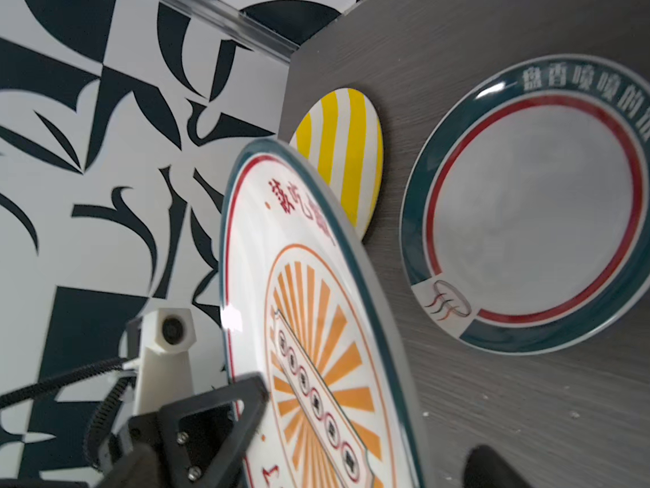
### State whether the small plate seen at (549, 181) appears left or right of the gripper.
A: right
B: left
A

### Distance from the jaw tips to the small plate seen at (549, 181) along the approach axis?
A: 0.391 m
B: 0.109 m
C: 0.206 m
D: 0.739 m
C

